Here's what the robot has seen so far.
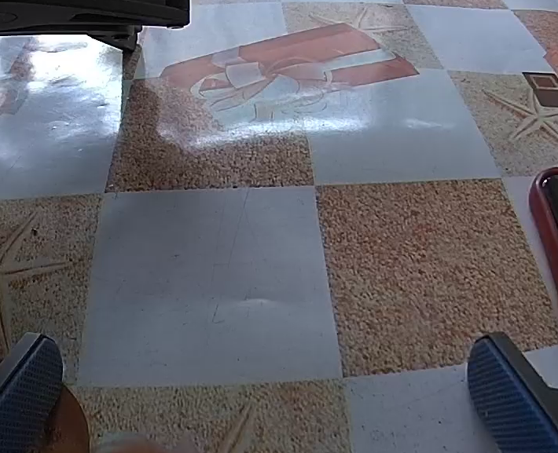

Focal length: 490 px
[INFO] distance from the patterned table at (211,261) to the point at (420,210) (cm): 6.6
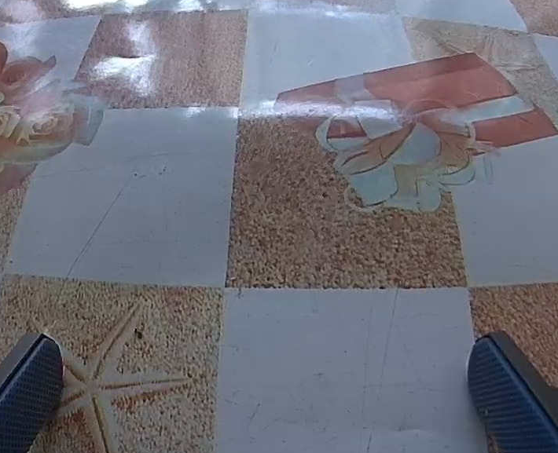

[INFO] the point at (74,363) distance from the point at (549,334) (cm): 12.8
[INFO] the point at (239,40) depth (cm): 18.1
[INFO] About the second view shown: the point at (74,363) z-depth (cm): 11.2
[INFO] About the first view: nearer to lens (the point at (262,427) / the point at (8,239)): point at (262,427)
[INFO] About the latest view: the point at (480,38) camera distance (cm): 18.8
